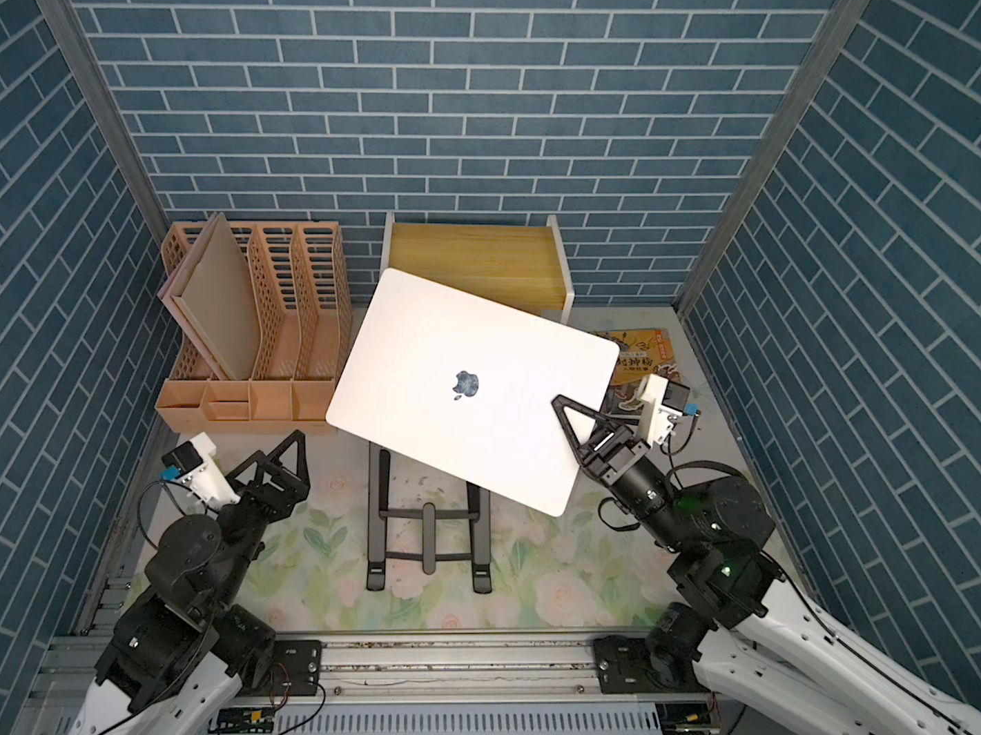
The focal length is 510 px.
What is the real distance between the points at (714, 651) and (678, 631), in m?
0.045
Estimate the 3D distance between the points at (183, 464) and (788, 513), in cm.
101.9
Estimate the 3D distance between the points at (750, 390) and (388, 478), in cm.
75.2
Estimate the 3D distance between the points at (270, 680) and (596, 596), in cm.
51.5
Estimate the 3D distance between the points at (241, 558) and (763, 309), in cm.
101.2
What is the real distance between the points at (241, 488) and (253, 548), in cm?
6.9
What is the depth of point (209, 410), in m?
0.982
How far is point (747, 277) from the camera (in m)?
1.039
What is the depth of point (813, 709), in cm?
54.6
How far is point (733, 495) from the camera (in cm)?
48.2
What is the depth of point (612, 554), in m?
0.862
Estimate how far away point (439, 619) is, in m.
0.797
